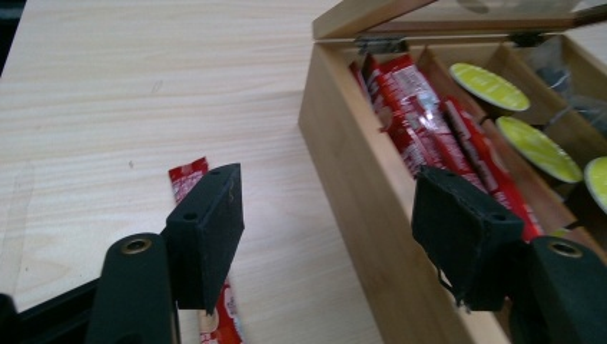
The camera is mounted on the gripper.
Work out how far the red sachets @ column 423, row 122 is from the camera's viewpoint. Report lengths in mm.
The camera is 176 millimeters from the red sachets @ column 423, row 122.
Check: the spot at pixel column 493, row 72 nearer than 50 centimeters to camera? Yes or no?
Yes
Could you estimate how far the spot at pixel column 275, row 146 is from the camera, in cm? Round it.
About 24 centimeters.
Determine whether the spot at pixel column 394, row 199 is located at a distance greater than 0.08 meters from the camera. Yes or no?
Yes
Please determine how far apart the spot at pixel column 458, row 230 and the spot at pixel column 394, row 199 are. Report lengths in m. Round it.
0.06 meters
